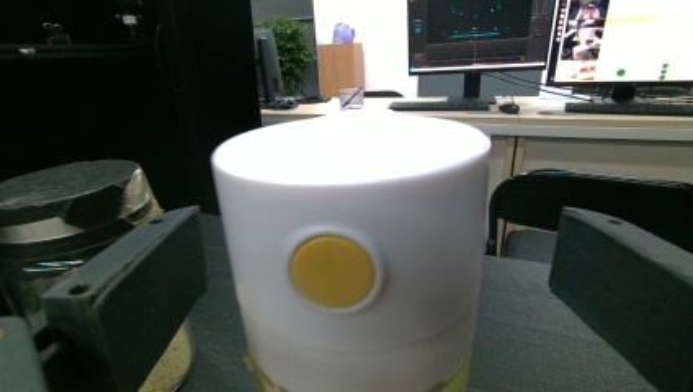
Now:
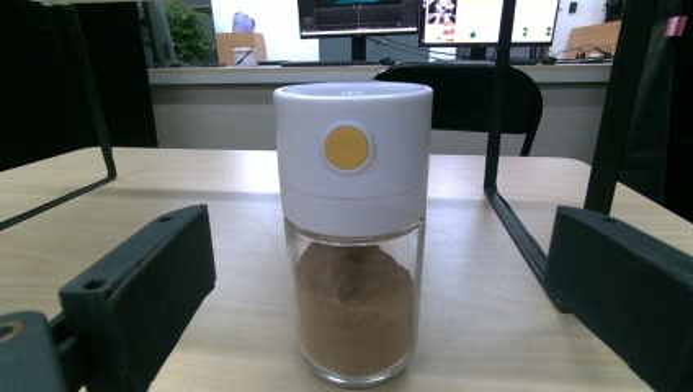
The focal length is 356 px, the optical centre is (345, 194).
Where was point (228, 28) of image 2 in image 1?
[328, 39]
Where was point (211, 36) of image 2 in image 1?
[312, 48]
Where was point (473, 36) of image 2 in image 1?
[621, 74]
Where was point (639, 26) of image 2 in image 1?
out of view
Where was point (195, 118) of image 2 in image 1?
hidden
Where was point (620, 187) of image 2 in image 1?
out of view
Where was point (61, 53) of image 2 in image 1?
[190, 113]
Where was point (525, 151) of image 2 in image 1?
out of view
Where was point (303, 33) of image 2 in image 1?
[411, 70]
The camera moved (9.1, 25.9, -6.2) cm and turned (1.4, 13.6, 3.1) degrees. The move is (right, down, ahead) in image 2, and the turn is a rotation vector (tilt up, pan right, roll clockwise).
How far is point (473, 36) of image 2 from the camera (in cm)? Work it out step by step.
In image 1: (621, 74)
Lens distortion: small
Corrected for the turn = (621, 74) rotated by (-1.4, -13.6, -3.1) degrees = (498, 88)
Disparity in y = 88 - 36 = 52 px
Pixels from centre = 88 - 194 = -106 px
Depth = (focal length * move down - pixels from centre * move ahead) / disparity = (356 * 25.9 - (-106) * (-6.2)) / 52 = (9220.4 - 657.2) / 52 = 8563.2 / 52 = 164.7 cm
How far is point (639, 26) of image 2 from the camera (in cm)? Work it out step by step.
In image 1: out of view, so can't triangulate
Depth ≈ 15.4 cm
